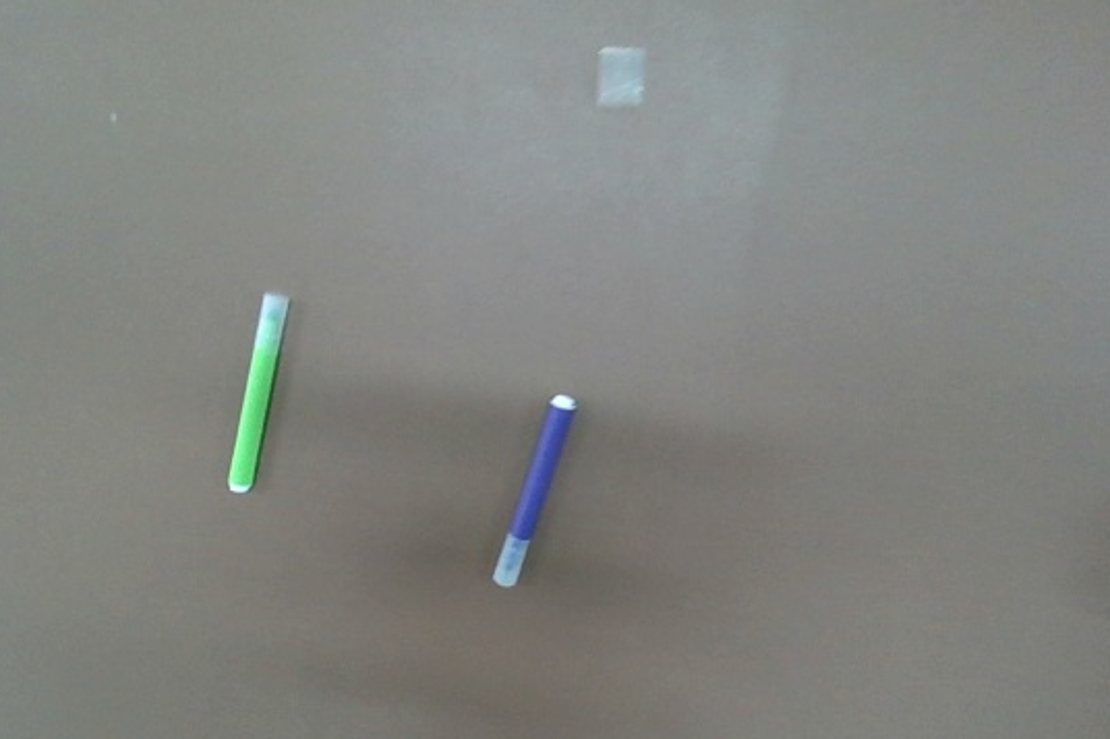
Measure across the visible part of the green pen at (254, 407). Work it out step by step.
Actual span ≈ 13.1 cm
Edge pixels: (238, 490), (277, 295)
Span in pixels = √((277 − 238)² + (490 − 295)²) = 199 px
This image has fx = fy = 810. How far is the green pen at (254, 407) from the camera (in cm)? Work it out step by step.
Depth = focal length × actual span ÷ span in pixels = 810 × 13.1 ÷ 199 = 53.3 cm
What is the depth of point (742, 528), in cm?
52.0
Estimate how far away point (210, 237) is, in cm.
49.5
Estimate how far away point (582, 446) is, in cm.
51.3
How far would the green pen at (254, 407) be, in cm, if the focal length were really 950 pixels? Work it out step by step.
Depth = focal length × actual span ÷ span in pixels = 950 × 13.1 ÷ 199 = 62.5 cm
